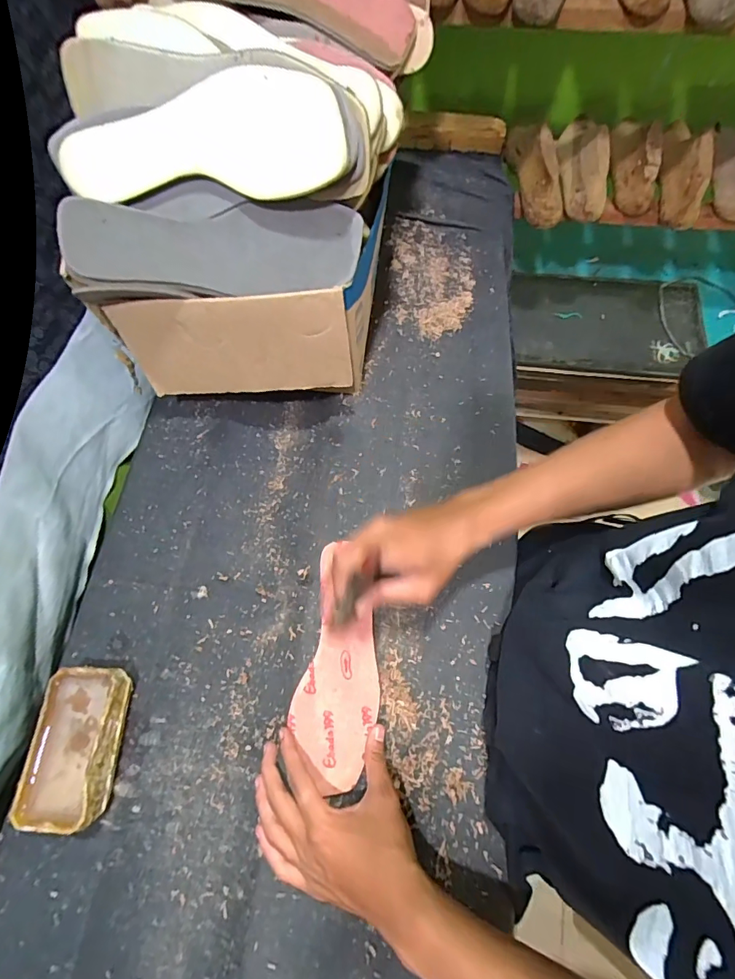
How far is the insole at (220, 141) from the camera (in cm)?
35.4
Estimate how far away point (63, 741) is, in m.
0.39
